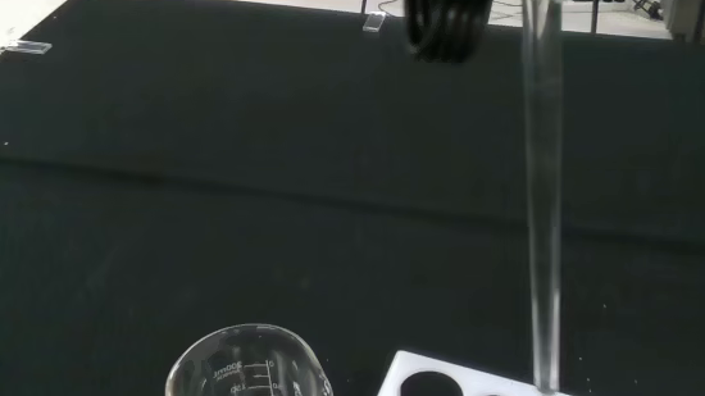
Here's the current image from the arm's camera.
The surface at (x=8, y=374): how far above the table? 0.0 centimeters
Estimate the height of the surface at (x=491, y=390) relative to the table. 8.7 centimeters
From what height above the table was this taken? 38.2 centimeters
